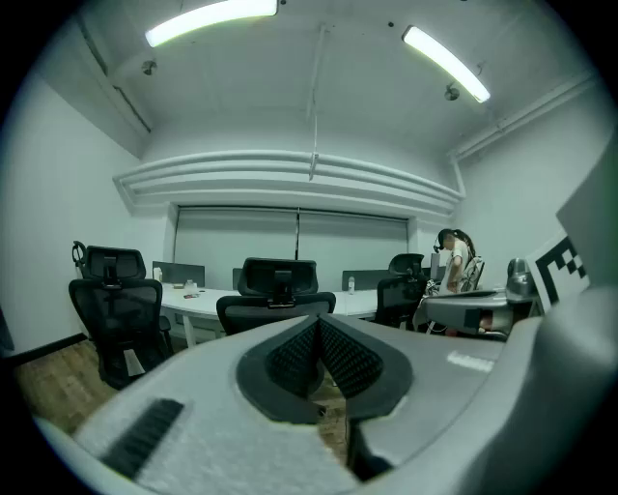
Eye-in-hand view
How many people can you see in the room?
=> One person
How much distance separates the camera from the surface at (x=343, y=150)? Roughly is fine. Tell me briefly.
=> I'd say 1.7m.
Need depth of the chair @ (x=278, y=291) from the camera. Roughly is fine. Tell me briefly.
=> Approximately 0.5m.
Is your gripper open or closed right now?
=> Slightly open
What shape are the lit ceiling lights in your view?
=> They are long, narrow strips that look curved through the lens.
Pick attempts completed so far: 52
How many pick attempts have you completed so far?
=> 52 pick attempts
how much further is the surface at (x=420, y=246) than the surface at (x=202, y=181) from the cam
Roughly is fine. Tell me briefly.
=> 0.4m.
